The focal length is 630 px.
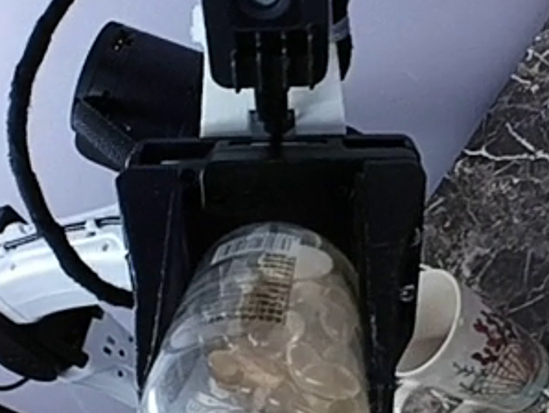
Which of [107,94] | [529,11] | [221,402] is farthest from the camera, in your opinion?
[529,11]

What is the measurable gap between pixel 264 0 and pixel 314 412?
108 millimetres

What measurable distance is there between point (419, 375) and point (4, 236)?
330 mm

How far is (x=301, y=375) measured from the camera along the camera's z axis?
0.390 feet

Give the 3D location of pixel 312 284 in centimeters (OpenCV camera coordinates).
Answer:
(0.9, 1.9, 15.1)

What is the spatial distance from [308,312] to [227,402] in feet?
0.11

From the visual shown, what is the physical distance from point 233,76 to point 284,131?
3.8 cm

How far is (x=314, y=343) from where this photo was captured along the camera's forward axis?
128mm

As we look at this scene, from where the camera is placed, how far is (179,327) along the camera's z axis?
137 millimetres

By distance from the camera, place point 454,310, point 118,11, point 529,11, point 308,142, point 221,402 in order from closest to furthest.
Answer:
point 221,402, point 308,142, point 454,310, point 118,11, point 529,11

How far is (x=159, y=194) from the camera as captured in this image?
18.7 cm

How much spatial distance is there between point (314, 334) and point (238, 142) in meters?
0.10

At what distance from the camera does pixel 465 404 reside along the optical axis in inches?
22.50

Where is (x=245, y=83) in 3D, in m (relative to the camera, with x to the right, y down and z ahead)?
(-0.009, -0.036, 0.185)

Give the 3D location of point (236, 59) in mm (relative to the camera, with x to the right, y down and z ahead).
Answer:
(-11, -42, 179)

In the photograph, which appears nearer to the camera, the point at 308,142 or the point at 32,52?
the point at 32,52

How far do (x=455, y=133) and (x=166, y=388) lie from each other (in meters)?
0.76

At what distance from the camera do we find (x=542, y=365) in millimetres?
503

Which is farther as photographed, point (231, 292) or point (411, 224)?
point (411, 224)

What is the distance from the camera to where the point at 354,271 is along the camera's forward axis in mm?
177

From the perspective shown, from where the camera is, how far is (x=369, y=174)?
0.616 feet

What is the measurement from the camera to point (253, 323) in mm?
129

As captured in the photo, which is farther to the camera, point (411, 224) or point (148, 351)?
point (411, 224)
